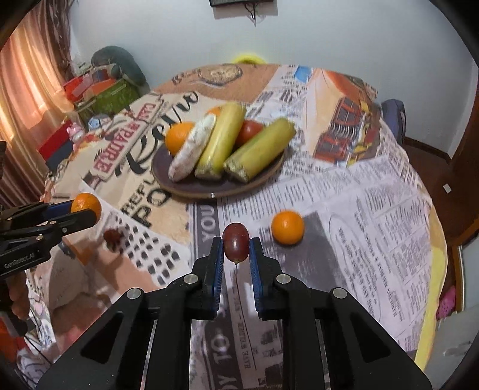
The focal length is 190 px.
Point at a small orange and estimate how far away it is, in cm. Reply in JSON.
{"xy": [286, 225], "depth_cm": 16.9}
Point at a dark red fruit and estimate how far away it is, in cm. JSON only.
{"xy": [235, 235], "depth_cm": 11.8}
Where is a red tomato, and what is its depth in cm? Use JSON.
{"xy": [251, 127], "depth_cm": 24.1}
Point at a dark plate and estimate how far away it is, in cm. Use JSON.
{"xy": [190, 187], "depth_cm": 22.3}
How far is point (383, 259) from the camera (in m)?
0.14
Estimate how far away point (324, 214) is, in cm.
19.1
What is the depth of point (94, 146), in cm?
32.4
